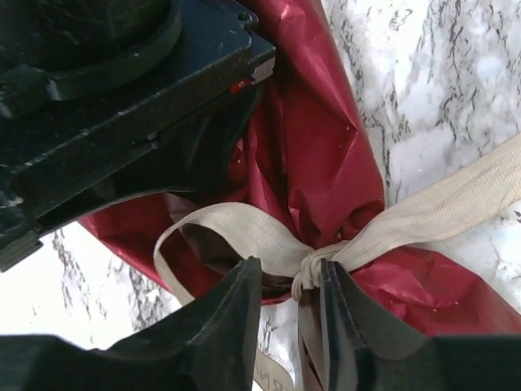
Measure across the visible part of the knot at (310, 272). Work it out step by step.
Actual span ≈ 2.6 cm
Endpoints: (293, 297), (329, 245)
Span in the image = √((329 - 293)² + (297 - 245)²) = 63 px
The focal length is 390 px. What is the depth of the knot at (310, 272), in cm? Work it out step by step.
Depth = focal length · actual span / span in the image = 390 · 2.6 / 63 = 16.1 cm
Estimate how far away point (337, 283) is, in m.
0.116
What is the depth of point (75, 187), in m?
0.087
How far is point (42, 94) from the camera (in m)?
0.079
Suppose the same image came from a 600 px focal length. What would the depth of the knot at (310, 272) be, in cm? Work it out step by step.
Depth = focal length · actual span / span in the image = 600 · 2.6 / 63 = 24.8 cm
